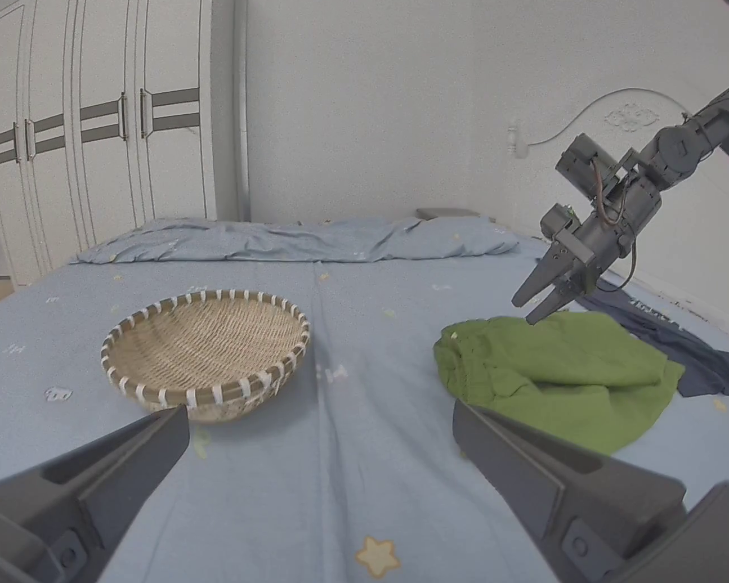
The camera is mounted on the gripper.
Would the surface at (293, 279) be more than 1200mm from the camera in this shot? Yes or no? -> no
Range to the surface at (393, 394)? Reply in plain English. -> Along the camera's viewing axis, the surface at (393, 394) is 388mm out.
Need depth of the surface at (205, 14) from the camera. Reply in plain English. -> Along the camera's viewing axis, the surface at (205, 14) is 848mm out.
Which has the lower depth value, the surface at (381, 494) or the surface at (101, 71)? Reply in plain English. -> Looking at the surface at (381, 494) and the surface at (101, 71), what sits nearer the lens is the surface at (381, 494).
Looking at this photo, what's the depth of the surface at (215, 196)? Reply in plain English. -> The distance from the camera to the surface at (215, 196) is 1224mm.
